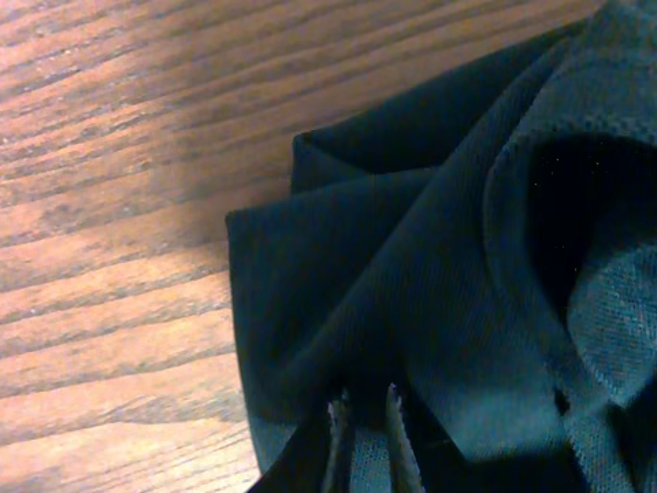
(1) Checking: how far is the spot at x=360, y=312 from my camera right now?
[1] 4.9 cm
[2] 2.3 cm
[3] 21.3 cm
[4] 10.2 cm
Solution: 4
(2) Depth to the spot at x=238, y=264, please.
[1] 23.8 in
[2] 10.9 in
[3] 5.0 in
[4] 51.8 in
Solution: 3
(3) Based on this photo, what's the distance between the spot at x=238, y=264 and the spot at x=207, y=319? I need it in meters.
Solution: 0.023 m
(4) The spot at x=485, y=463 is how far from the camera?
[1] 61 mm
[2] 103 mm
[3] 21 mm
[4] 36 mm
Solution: 2
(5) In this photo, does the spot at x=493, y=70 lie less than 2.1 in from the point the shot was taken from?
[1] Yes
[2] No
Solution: 2
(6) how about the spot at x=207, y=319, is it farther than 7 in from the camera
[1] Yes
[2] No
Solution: 2
